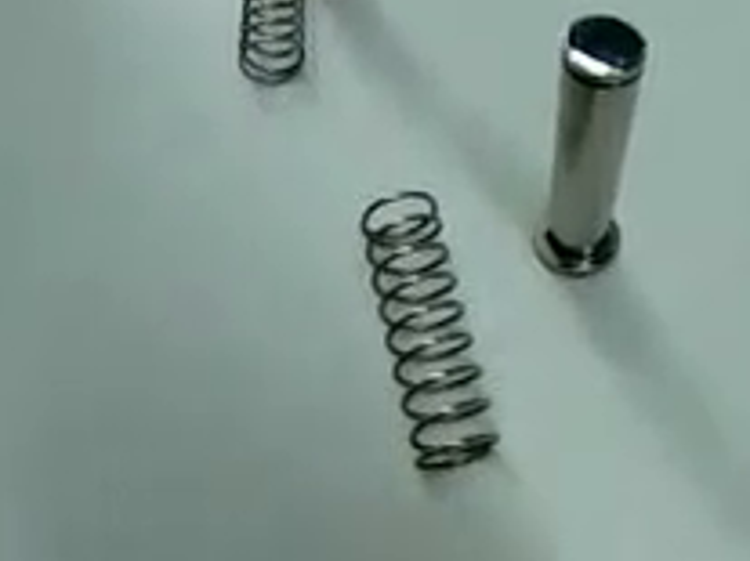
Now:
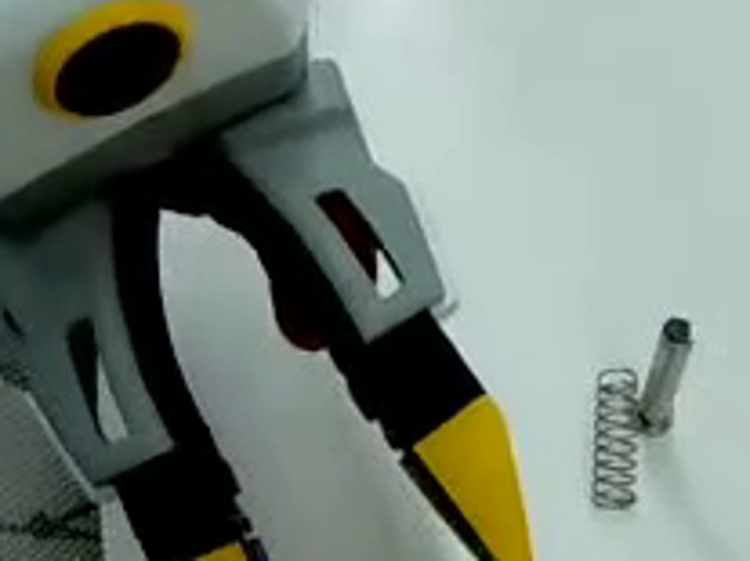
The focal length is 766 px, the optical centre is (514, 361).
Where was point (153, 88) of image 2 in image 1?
moved
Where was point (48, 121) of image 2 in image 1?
moved
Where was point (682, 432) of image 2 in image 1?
out of view
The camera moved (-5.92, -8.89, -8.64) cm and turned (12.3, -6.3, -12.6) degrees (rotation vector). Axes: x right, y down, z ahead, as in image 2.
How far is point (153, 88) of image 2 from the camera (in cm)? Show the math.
Match in image 1: it moved, so can't triangulate
Depth by eye ≈ 11.9 cm
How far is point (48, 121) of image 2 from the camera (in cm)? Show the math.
Match in image 1: it moved, so can't triangulate
Depth by eye ≈ 10.9 cm
